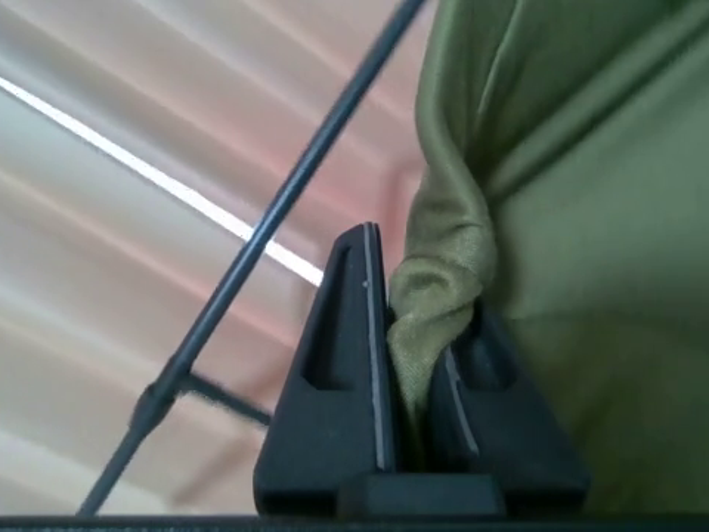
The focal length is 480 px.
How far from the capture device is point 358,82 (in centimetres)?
48.1

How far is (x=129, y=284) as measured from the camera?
2.120 ft

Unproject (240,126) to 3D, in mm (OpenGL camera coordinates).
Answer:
(-153, 187, -645)

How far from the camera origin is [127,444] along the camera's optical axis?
51.4 centimetres

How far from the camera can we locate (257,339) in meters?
0.70

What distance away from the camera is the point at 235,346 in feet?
2.26

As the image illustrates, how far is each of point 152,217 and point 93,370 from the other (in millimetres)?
221

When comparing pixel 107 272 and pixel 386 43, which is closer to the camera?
pixel 386 43

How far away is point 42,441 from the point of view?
640mm

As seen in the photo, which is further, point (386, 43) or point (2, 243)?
point (2, 243)

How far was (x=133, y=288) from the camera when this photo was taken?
25.47 inches

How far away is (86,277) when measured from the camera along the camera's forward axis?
2.056 feet

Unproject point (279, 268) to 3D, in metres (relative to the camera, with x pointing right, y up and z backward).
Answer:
(-0.103, -0.002, -0.663)

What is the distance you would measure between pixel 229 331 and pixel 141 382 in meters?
0.13

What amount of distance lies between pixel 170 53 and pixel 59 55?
0.13m

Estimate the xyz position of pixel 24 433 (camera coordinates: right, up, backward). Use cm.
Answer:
(-43.8, -22.2, -63.4)

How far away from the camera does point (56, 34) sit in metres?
0.58

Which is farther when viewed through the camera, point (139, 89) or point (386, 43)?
point (139, 89)

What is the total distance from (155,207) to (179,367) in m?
0.23

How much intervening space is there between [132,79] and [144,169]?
11.5 cm

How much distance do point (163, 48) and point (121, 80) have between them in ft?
0.22
